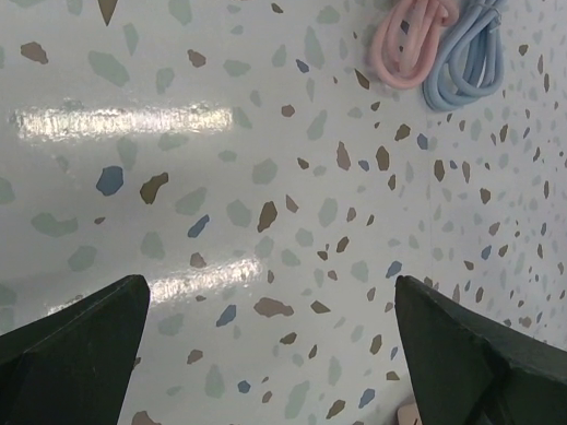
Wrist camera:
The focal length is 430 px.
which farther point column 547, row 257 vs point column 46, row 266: point column 547, row 257
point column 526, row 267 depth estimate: 0.47 metres
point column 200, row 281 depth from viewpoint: 0.25 metres
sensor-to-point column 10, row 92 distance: 0.19 metres
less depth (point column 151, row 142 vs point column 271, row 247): point column 151, row 142
